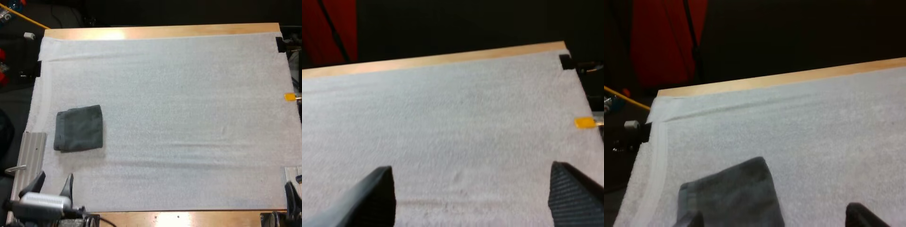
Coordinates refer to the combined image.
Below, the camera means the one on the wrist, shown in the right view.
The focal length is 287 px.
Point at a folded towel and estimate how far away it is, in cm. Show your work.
Position in the image: (732, 197)
Opposite edges: (679, 191), (775, 191)
Apparent span = 775 - 679 = 96 px
Actual span ~ 14.9 cm
Depth = focal length * actual span / apparent span = 287 * 14.9 / 96 = 44.5 cm
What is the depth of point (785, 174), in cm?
47.6
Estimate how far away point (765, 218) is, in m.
0.399
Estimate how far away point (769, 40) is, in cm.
113.5
